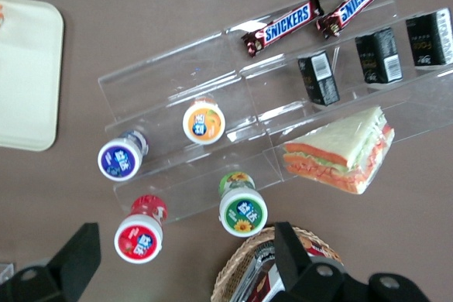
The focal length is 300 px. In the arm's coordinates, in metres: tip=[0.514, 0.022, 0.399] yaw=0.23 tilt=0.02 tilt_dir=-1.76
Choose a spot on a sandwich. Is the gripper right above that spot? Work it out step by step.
Sandwich: pixel (341, 153)
Going straight down, the gripper lands at: (203, 137)
Offset right in the picture: about 0.150 m
Offset up in the picture: about -0.006 m
Picture right, in the arm's axes = (cos(yaw), sin(yaw)) = (cos(0.23), sin(0.23)) = (0.974, 0.228)
Picture up, in the arm's axes = (-sin(yaw), cos(yaw)) = (-0.228, 0.974)
Move = offset right * picture right + offset up * picture up = 0.150 * (0.974, 0.228) + (-0.006) * (-0.228, 0.974) = (0.147, 0.028) m
Target = tip + move = (0.514, 0.022) + (0.147, 0.028) = (0.661, 0.050) m
Length of the move = sqrt(0.147^2 + 0.028^2) = 0.150 m
Lined up (within 0.02 m)? 0.150 >= 0.02, so no
